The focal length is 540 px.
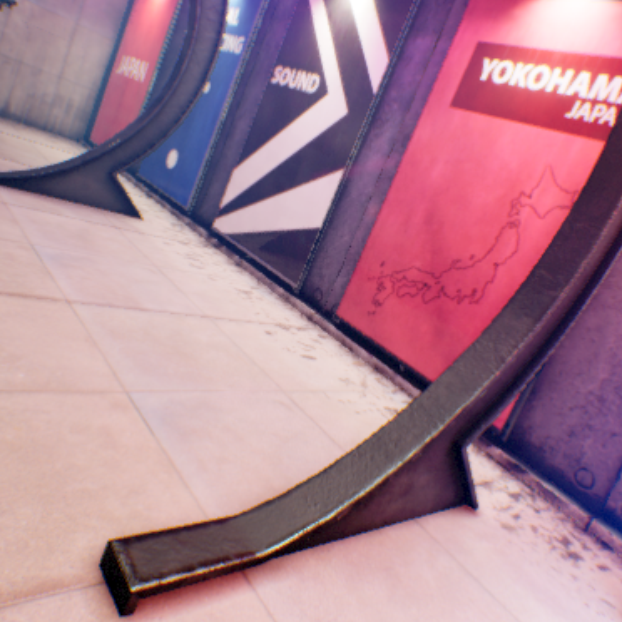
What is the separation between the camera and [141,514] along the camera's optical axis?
293 centimetres

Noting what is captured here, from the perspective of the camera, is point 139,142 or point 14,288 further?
point 139,142

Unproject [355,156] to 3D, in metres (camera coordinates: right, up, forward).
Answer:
(0.64, 2.23, 7.42)

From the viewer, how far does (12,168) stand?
8987 mm

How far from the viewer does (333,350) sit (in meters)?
6.69

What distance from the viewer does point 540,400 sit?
5303 millimetres

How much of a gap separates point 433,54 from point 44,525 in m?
6.51

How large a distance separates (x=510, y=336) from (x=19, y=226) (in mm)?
5658

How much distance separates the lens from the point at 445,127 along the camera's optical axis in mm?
6201

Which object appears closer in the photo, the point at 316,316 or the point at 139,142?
the point at 316,316

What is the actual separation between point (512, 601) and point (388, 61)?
20.5 feet

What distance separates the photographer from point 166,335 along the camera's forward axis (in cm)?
514

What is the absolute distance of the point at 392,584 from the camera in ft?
10.5

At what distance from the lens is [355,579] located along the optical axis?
312 centimetres

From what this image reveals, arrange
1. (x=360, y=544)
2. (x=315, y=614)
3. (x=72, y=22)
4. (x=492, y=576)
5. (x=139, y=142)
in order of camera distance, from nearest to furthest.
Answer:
(x=315, y=614) → (x=360, y=544) → (x=492, y=576) → (x=139, y=142) → (x=72, y=22)

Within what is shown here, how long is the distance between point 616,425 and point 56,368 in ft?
15.3

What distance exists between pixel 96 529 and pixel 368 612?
1448mm

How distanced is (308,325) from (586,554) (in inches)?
158

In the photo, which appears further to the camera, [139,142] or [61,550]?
[139,142]

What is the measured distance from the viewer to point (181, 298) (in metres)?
6.26

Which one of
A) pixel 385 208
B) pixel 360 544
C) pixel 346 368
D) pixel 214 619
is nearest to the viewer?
pixel 214 619

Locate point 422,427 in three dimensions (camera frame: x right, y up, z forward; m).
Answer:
(0.71, -0.72, 3.46)

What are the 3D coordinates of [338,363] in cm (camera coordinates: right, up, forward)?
(33, -58, 631)
